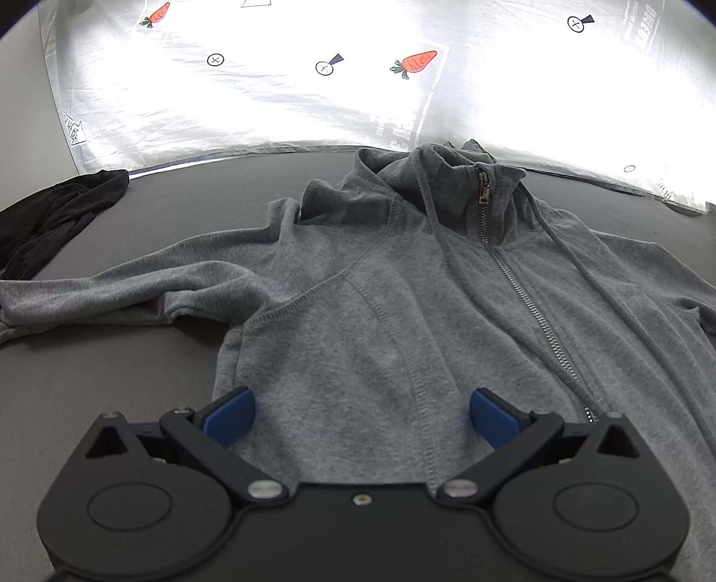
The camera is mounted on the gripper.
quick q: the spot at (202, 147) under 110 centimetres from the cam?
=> yes
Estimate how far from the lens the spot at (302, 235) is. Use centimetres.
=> 24.7 centimetres
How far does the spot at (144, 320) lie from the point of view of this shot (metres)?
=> 0.186 metres
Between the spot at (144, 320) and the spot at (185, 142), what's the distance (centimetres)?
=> 47.7 centimetres
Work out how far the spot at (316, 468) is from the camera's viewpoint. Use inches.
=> 4.6 inches
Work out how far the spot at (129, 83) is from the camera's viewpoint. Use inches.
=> 15.3 inches
